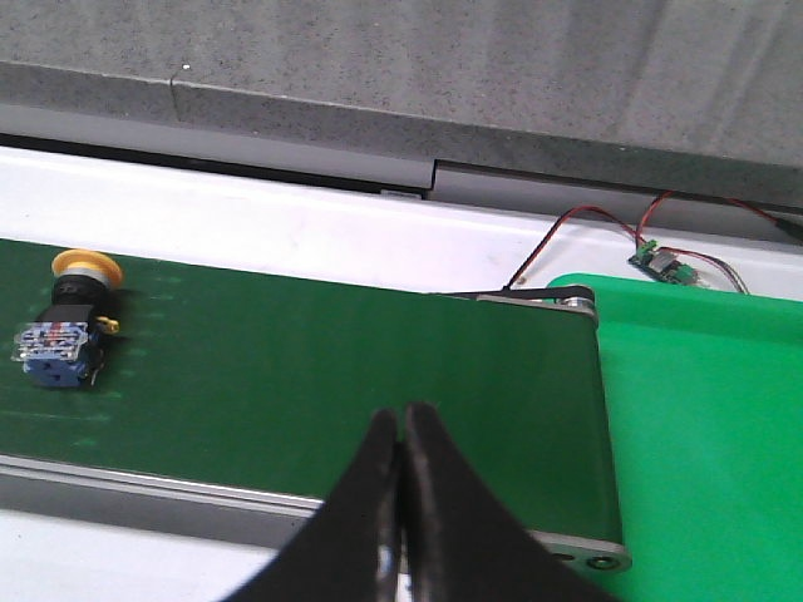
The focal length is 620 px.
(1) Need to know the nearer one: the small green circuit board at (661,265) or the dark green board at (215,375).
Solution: The dark green board
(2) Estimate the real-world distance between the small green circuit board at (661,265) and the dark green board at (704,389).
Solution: About 4.8 inches
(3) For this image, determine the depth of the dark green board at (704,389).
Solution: About 17.5 inches
